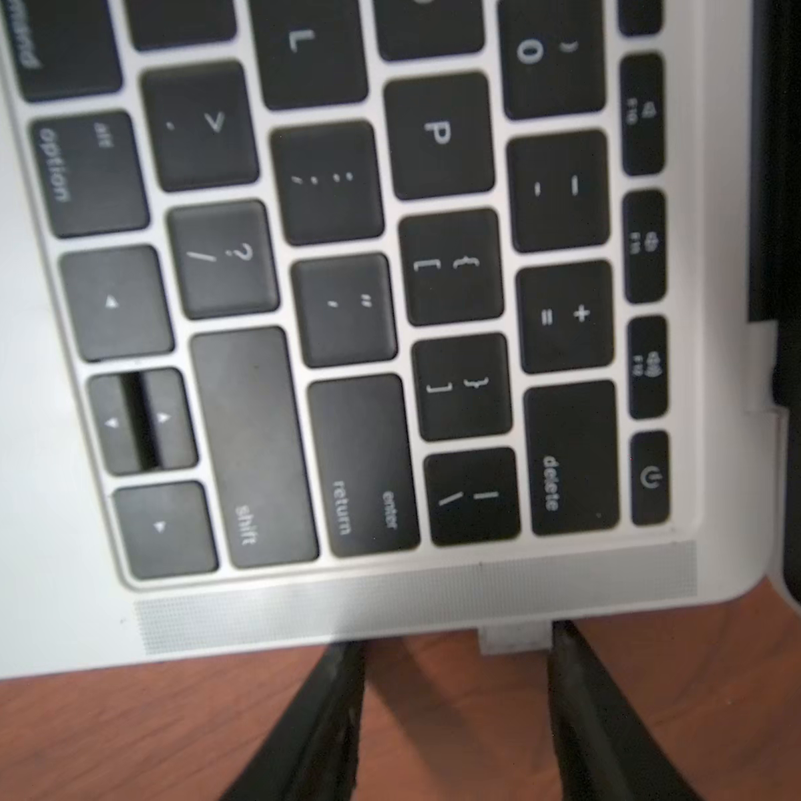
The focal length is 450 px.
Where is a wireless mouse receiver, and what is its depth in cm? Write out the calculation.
Position in the image: (514, 638)
Edge pixels: (478, 642), (551, 634)
Size in the image = sqrt((551 - 478)^2 + (642 - 634)^2) = 73 px
True size ≈ 1.4 cm
Distance from the camera = focal length * true size / size in the image = 450 * 1.4 / 73 = 8.6 cm
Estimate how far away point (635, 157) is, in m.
0.076
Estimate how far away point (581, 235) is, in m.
0.077
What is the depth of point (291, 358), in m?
0.079
